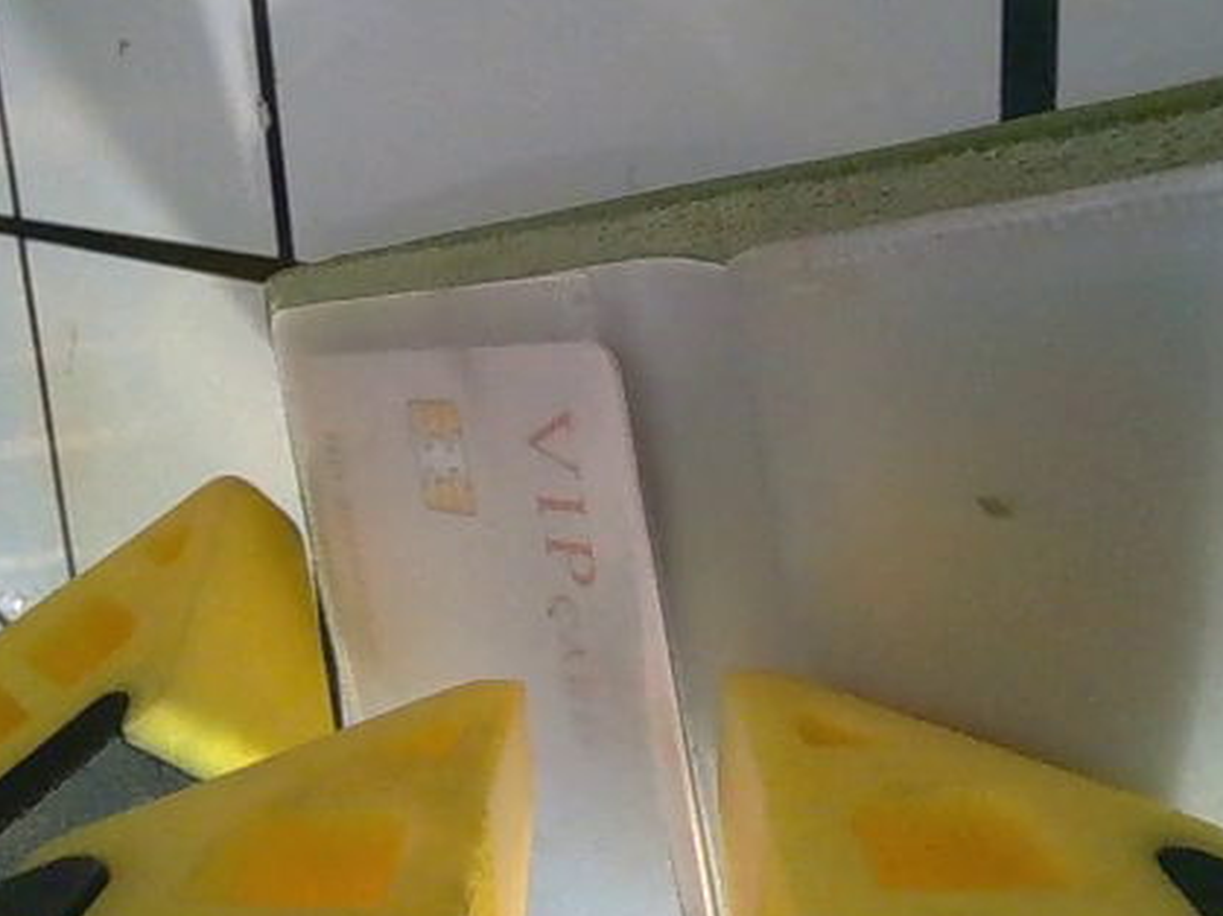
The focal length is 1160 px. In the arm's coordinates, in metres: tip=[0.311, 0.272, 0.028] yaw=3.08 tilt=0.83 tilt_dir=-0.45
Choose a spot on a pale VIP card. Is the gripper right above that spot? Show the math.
Pale VIP card: at (471, 474)
Where the gripper would land: (689, 701)
Gap right in the image ≈ -0.026 m
Gap up in the image ≈ 0.015 m
Image right, in the arm's axes = (cos(yaw), sin(yaw)) = (cos(3.08), sin(3.08)) = (-0.998, 0.062)
Image up, in the arm's axes = (-sin(yaw), cos(yaw)) = (-0.062, -0.998)
Move = gap right * image right + gap up * image up = -0.026 * (-0.998, 0.062) + 0.015 * (-0.062, -0.998) = (0.025, -0.017) m
New position = tip + move = (0.311, 0.272) + (0.025, -0.017) = (0.336, 0.255) m
Length of the move = sqrt(0.025^2 + (-0.017)^2) = 0.030 m
Lined up (within 0.02 m)? 0.030 >= 0.02, so no
